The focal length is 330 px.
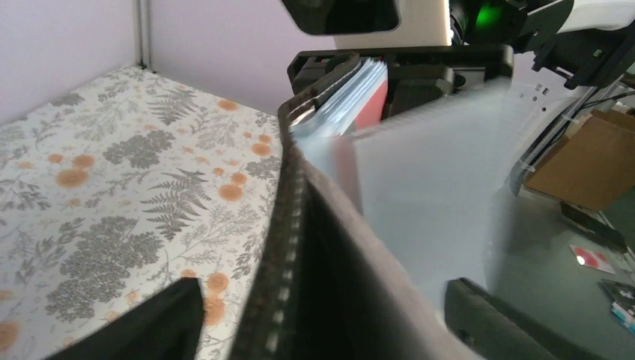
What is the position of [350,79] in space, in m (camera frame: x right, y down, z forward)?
(0.012, -0.036, 0.117)

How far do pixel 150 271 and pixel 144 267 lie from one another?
11 millimetres

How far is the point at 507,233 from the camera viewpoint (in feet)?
2.322

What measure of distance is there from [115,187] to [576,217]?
103.6 cm

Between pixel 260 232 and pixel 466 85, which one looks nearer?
pixel 466 85

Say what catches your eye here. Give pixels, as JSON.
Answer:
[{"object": "tucked credit card", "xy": [371, 105]}]

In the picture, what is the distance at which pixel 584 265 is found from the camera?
698mm

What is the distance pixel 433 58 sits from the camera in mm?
143

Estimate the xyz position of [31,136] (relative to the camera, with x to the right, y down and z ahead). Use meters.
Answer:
(-0.477, -0.071, 0.532)

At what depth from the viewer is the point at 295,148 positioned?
77mm

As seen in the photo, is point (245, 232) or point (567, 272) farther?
point (567, 272)

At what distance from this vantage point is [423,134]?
0.117 metres

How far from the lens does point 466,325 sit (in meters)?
0.080

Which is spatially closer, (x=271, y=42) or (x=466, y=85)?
(x=466, y=85)

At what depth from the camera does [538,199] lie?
855 mm

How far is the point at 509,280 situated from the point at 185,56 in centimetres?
88.6

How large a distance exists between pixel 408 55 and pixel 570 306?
27.10 inches

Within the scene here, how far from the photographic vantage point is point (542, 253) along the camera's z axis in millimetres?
689
